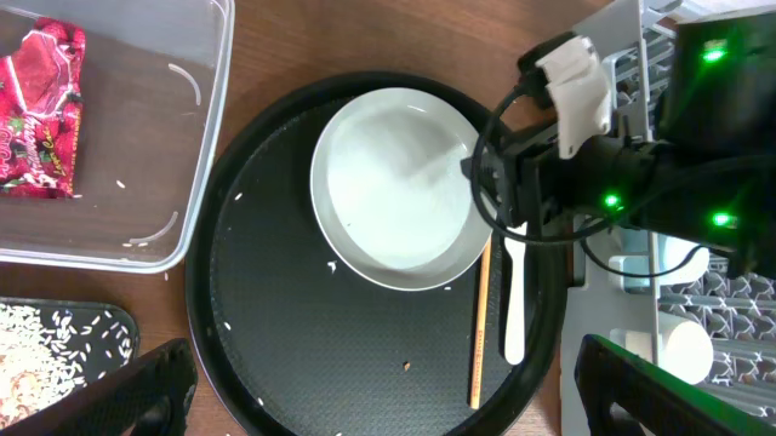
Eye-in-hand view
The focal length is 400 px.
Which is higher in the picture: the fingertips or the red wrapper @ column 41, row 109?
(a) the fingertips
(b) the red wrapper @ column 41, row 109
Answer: b
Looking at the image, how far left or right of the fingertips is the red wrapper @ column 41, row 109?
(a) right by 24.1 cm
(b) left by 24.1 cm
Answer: b
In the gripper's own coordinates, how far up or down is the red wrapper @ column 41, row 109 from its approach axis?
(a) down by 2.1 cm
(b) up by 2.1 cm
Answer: b
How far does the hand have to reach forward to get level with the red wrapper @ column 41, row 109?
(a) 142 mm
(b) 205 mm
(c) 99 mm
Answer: b
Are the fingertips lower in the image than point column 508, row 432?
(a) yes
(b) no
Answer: b
